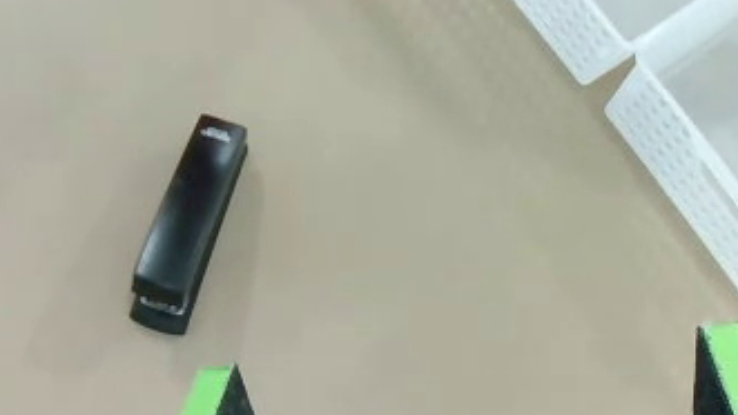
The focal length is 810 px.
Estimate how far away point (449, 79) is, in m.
0.534
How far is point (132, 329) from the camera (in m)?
0.421
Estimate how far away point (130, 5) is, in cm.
50.1
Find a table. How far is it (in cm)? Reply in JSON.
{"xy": [431, 217], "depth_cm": 49.2}
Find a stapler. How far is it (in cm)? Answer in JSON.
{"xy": [190, 222], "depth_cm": 40.2}
